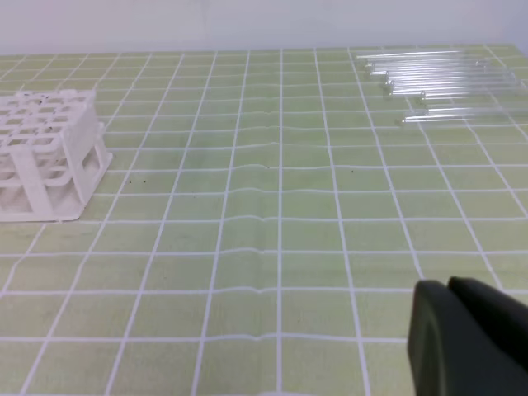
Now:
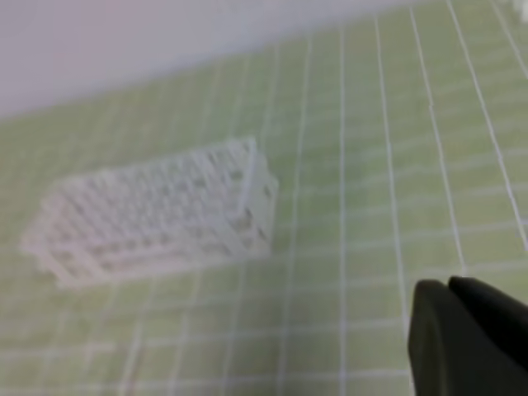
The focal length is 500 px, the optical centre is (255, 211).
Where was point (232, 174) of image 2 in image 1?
[56, 118]
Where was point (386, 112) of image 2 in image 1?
[239, 121]
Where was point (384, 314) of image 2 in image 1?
[190, 284]
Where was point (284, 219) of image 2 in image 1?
[107, 189]
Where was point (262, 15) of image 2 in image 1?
[141, 22]
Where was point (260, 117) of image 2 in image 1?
[112, 103]
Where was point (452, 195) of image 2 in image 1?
[284, 191]
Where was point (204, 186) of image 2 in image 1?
[19, 123]
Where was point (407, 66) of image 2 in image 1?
[268, 92]
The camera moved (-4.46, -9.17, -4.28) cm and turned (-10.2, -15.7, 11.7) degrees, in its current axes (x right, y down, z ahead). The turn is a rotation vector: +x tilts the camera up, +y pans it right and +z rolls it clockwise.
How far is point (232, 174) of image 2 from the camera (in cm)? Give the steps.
Match in image 1: (56, 118)
Lens distortion: small
Corrected for the turn = (56, 118) rotated by (10.2, 15.7, -11.7) degrees = (174, 61)
Parallax in y = 61 − 174 = -113 px
Pixels from centre = 61 − 211 = -150 px
Depth = (focal length × move down − pixels from centre × move ahead) / parallax = (500 × (-9.17) − (-150) × (-4.28)) / (-113) = (-4585 − 642) / (-113) = -5227 / (-113) = 46.3 cm
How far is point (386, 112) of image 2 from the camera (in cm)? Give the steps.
Match in image 1: (239, 121)
Lens distortion: small
Corrected for the turn = (239, 121) rotated by (10.2, 15.7, -11.7) degrees = (351, 13)
Parallax in y = 13 − 112 = -99 px
Pixels from centre = 13 − 211 = -198 px
Depth = (focal length × move down − pixels from centre × move ahead) / parallax = (500 × (-9.17) − (-198) × (-4.28)) / (-99) = (-4585 − 847.44) / (-99) = -5432.44 / (-99) = 54.9 cm
